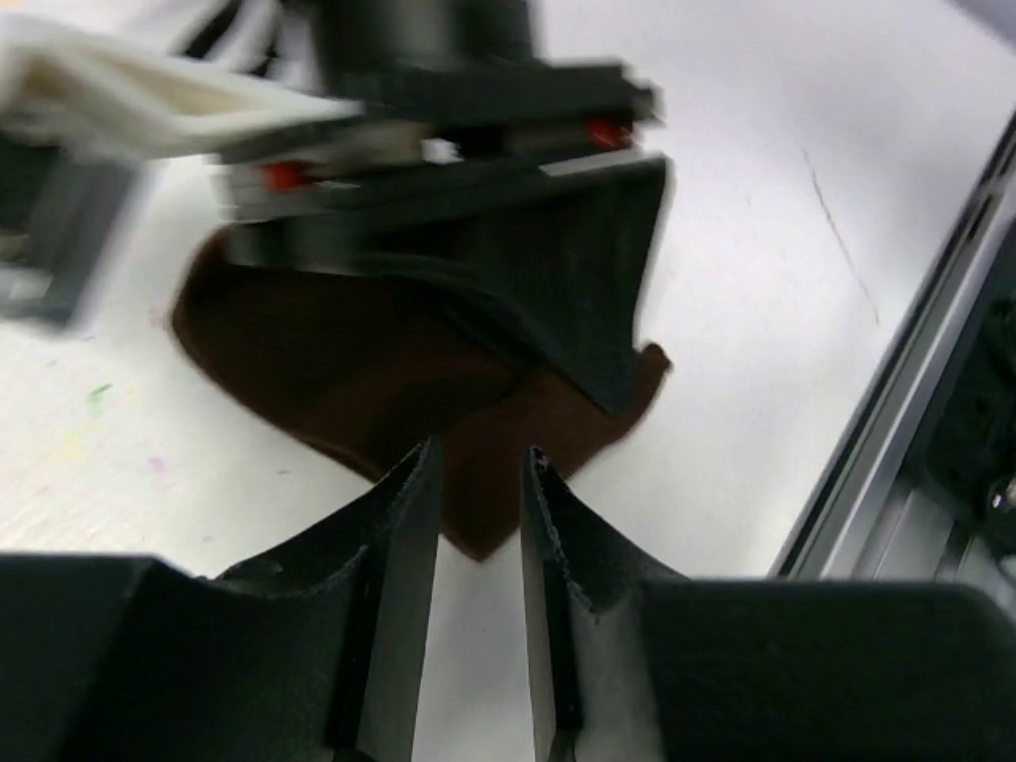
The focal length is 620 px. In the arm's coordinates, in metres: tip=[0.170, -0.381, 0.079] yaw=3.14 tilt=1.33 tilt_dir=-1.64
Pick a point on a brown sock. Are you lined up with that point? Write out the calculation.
Brown sock: pixel (351, 364)
Where the gripper would land if lowered straight down: (443, 515)
Error right in the picture ≈ -0.035 m
Error up in the picture ≈ 0.050 m
Picture right, in the arm's axes = (cos(yaw), sin(yaw)) = (cos(3.14), sin(3.14)) = (-1.000, 0.002)
Picture up, in the arm's axes = (-sin(yaw), cos(yaw)) = (-0.002, -1.000)
Move = error right × picture right + error up × picture up = -0.035 × (-1.000, 0.002) + 0.050 × (-0.002, -1.000) = (0.035, -0.050) m
New position = tip + move = (0.170, -0.381) + (0.035, -0.050) = (0.205, -0.431) m
Length of the move = √(0.035² + (-0.050)²) = 0.061 m
Lined up (within 0.02 m)? 0.061 ≥ 0.02, so no
